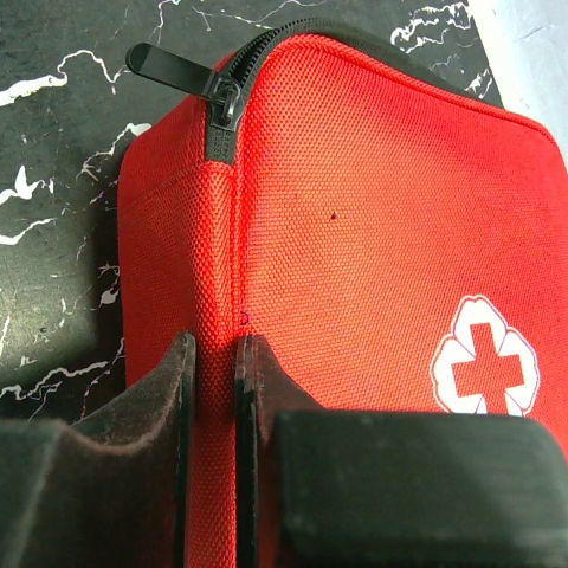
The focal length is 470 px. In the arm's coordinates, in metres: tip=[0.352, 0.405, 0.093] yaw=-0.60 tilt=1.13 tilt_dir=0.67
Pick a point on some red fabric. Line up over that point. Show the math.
Red fabric: at (385, 204)
Where the gripper would land: (138, 347)
Error right in the picture: about 0.059 m
Error up in the picture: about 0.052 m
Picture right, in the arm's axes = (cos(yaw), sin(yaw)) = (cos(-0.60), sin(-0.60)) = (0.825, -0.565)
Picture up, in the arm's axes = (-sin(yaw), cos(yaw)) = (0.565, 0.825)
Move = error right * picture right + error up * picture up = 0.059 * (0.825, -0.565) + 0.052 * (0.565, 0.825) = (0.078, 0.010) m
Target = tip + move = (0.352, 0.405) + (0.078, 0.010) = (0.430, 0.415) m
Distance to move = sqrt(0.078^2 + 0.010^2) = 0.079 m
Lined up to begin with (within 0.02 m)? 0.079 >= 0.02, so no
